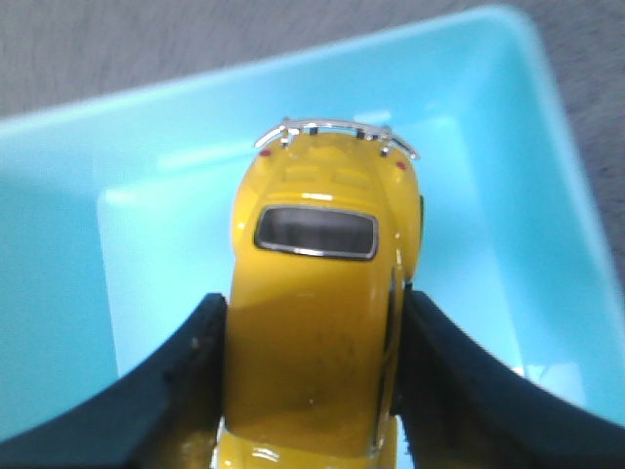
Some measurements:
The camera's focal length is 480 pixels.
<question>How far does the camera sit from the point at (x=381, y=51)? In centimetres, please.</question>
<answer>roughly 18.5 centimetres</answer>
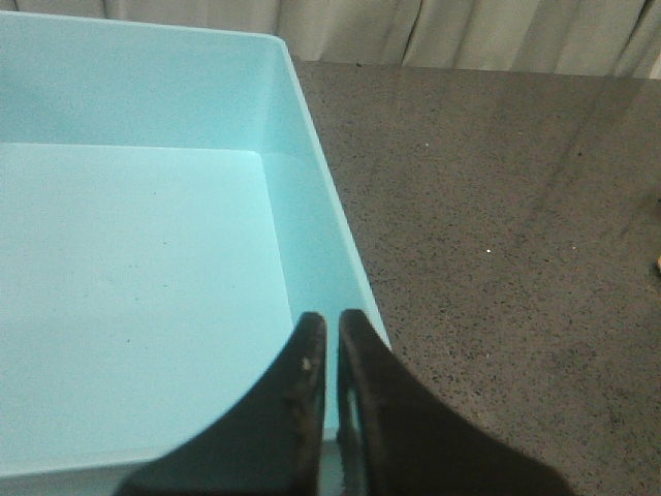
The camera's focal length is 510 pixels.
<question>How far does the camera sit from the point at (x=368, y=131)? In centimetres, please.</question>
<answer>roughly 53.2 centimetres</answer>
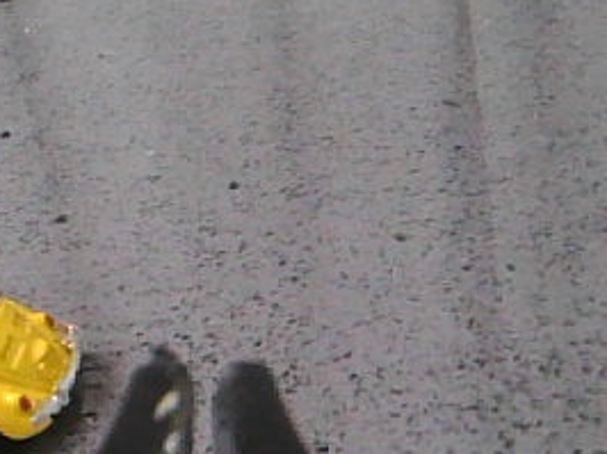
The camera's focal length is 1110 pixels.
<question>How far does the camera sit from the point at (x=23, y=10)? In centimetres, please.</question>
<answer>roughly 61.4 centimetres</answer>
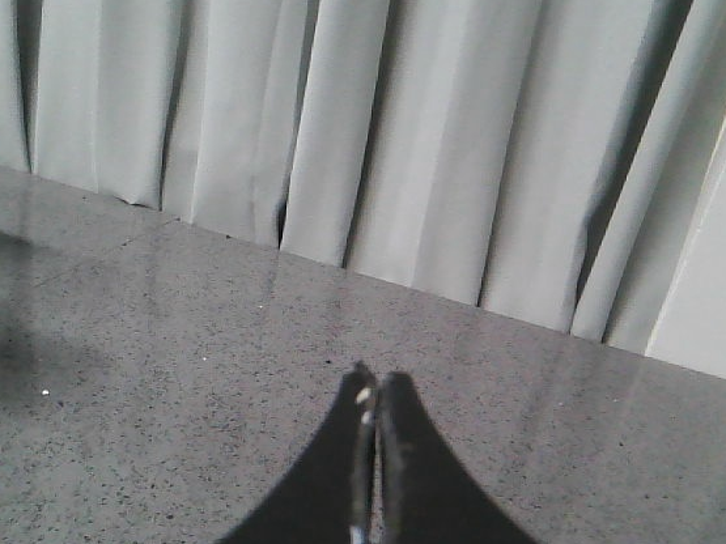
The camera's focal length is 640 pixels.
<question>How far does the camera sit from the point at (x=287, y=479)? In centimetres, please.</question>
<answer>roughly 8.2 centimetres</answer>
